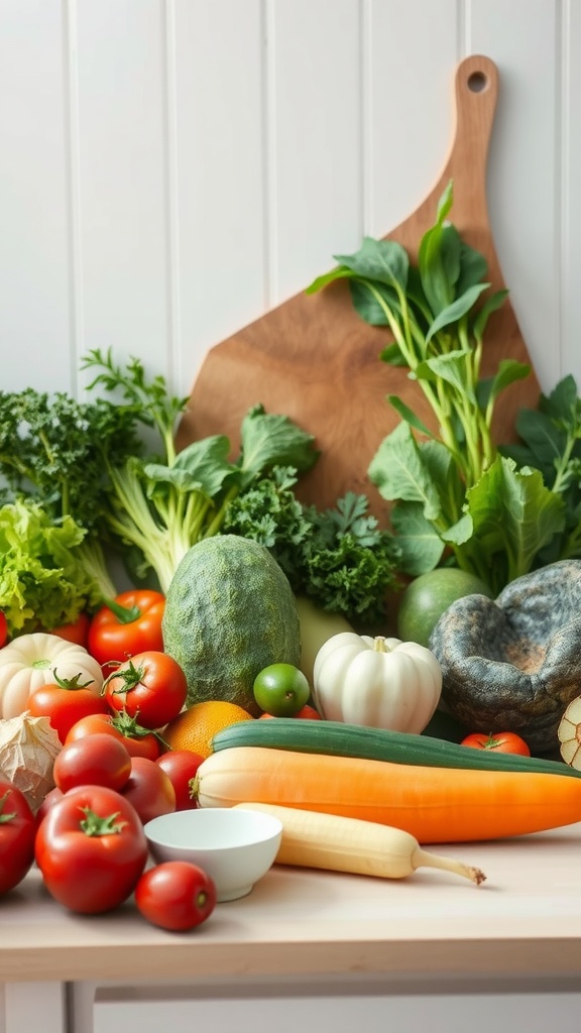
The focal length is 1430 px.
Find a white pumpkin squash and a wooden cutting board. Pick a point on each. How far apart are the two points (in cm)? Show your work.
White pumpkin squash: at (376, 682), depth ≈ 101.8 cm
Wooden cutting board: at (346, 349), depth ≈ 122.3 cm
Difference across the image ≈ 26.1 cm
Depth difference = 122.3 - 101.8 = 20.5 cm
Straight-line distance = √(difference across the image² + depth difference²) = √(26.1² + 20.5²) = 33.2 cm
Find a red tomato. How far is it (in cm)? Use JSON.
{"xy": [91, 849], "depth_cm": 75.4}
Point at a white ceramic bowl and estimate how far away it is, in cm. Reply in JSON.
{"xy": [218, 844], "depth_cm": 81.0}
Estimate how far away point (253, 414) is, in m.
1.202
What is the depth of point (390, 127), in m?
1.214
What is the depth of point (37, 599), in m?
1.102
